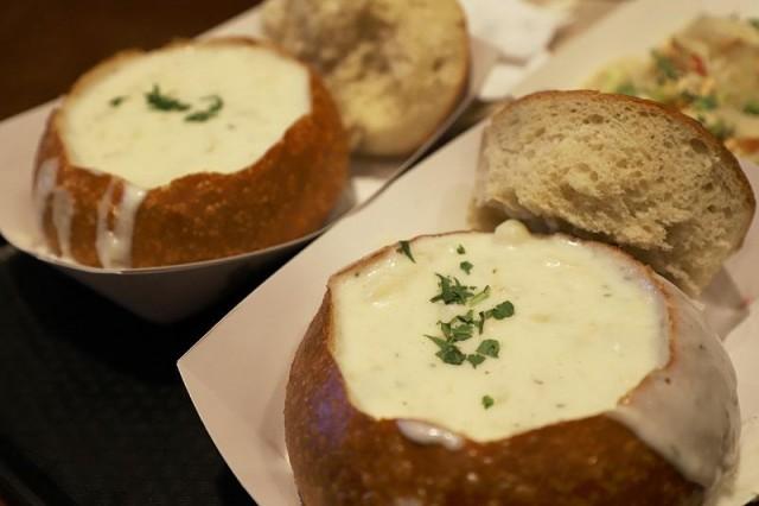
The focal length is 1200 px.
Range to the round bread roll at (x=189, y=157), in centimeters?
48.4cm, roughly.
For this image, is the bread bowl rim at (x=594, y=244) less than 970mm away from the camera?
yep
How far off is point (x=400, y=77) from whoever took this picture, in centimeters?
55.8cm or so.
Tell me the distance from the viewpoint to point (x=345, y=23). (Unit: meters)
Roughly 0.563m from the viewpoint.
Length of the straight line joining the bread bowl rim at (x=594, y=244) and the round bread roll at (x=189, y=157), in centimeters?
They're about 16.8cm apart.
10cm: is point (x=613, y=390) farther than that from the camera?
yep
